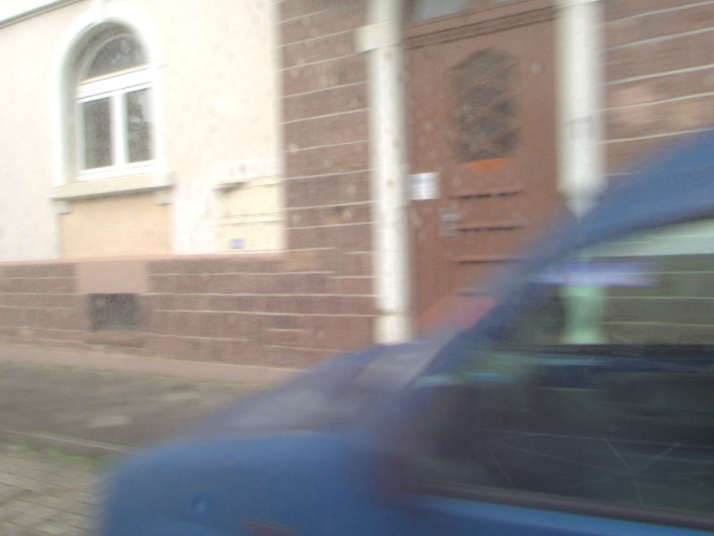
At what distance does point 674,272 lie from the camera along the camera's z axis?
49.0 inches

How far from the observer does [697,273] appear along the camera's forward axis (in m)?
1.21

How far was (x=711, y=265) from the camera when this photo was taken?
1.25m

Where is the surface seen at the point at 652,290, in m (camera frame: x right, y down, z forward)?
(0.53, 0.04, 1.24)

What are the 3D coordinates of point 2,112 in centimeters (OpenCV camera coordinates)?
(-446, -188, 781)

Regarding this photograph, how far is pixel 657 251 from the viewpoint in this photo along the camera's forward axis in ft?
4.05

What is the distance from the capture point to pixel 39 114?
7.50 m

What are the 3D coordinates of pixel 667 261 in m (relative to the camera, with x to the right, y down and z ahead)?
(0.55, -0.01, 1.22)

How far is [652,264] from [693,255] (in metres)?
0.07

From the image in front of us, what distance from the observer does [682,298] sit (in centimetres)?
125

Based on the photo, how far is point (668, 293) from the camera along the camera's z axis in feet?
4.01

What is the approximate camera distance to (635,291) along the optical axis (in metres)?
1.24

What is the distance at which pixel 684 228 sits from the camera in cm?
120
